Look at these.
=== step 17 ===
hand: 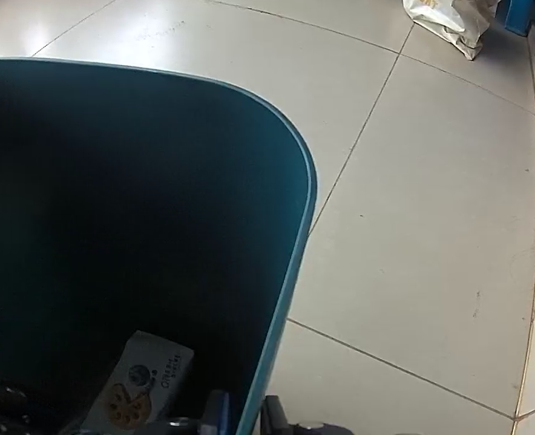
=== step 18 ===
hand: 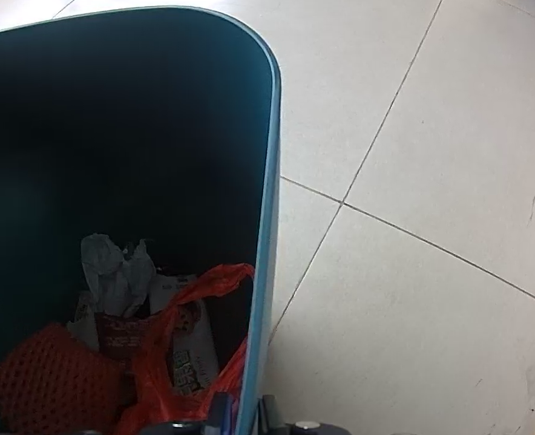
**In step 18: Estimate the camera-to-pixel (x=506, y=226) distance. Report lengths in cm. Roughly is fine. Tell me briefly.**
Estimated at 44 cm.

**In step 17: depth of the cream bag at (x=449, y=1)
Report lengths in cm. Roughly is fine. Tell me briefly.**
76 cm.

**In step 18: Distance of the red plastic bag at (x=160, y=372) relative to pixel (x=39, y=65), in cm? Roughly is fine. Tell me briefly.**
21 cm

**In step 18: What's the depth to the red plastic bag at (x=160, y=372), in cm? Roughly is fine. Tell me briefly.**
That's 28 cm.

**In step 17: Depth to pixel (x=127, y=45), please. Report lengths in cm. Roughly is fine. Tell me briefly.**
It's about 71 cm away.

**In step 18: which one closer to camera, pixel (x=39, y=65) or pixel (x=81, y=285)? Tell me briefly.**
Going with pixel (x=39, y=65).

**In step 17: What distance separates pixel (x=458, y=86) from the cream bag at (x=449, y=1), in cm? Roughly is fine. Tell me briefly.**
Close to 20 cm.

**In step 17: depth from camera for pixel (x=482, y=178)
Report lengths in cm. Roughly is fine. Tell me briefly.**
Maybe 58 cm.

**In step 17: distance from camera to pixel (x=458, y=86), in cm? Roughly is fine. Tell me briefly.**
The camera is 72 cm from pixel (x=458, y=86).

